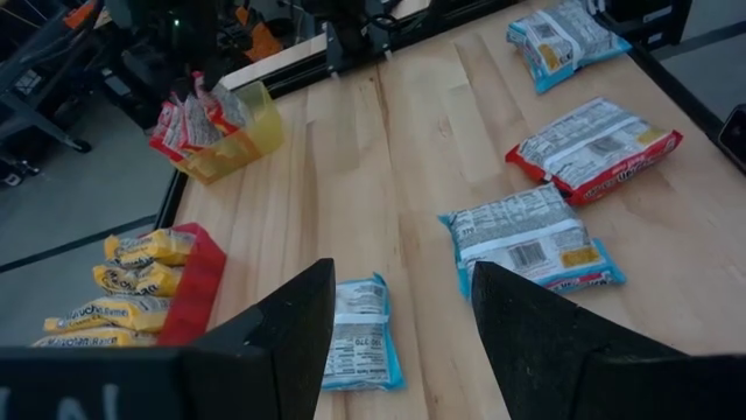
Gripper-view vertical move to the blue packet at (361, 368) = down
hand lateral shift for the yellow Maruchan packet at (164, 245) (mm; positive means right) = -264
the blue packet at (361, 368) left/right from fingers (mm; positive means right) = -24
remaining stroke from the fingertips to the blue packet at (361, 368) (mm) = 184
depth at the yellow Maruchan packet at (164, 245) (mm) = 450
